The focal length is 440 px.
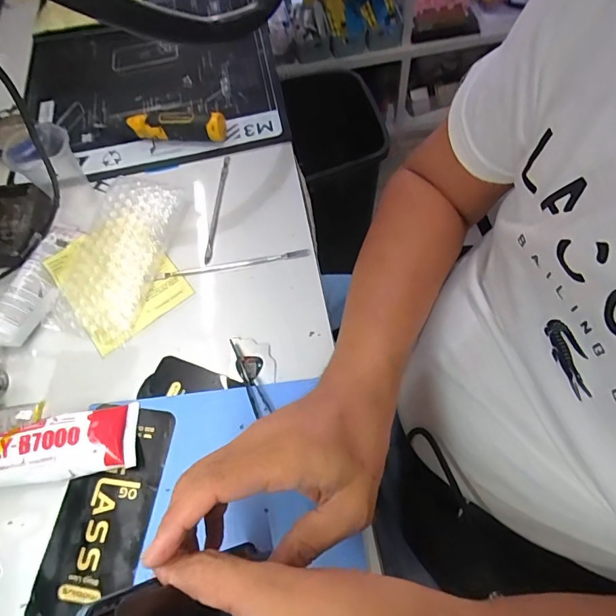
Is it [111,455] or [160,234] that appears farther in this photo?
[160,234]

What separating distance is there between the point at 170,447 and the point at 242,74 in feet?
1.462

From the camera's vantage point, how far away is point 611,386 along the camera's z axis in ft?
0.835

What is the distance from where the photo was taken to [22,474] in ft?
1.111

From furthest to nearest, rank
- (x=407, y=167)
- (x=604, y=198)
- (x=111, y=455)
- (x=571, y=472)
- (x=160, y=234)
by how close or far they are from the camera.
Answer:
1. (x=160, y=234)
2. (x=407, y=167)
3. (x=111, y=455)
4. (x=571, y=472)
5. (x=604, y=198)

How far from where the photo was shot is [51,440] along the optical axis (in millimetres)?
343

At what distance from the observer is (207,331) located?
411 mm

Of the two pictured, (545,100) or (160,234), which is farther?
(160,234)

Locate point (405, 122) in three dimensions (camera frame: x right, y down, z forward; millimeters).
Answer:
(334, -632, 1497)

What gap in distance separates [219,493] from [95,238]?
0.331 m

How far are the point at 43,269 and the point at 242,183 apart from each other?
221 mm

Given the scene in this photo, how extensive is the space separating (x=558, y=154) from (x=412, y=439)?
277mm

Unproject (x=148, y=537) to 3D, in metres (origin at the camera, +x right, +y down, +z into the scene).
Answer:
(-0.119, 0.172, 0.328)

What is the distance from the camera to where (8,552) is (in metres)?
0.345

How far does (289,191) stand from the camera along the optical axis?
483mm

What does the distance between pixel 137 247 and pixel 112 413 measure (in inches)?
6.62

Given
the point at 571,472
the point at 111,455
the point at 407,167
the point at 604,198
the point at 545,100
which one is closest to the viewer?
the point at 604,198

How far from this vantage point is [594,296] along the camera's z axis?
0.244 metres

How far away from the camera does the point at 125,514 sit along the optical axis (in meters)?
0.339

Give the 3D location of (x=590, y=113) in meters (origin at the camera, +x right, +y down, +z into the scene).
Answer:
(0.150, -0.103, 0.232)

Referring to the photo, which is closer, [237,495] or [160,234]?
[237,495]

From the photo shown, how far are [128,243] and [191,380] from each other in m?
0.157

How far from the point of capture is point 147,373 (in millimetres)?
405
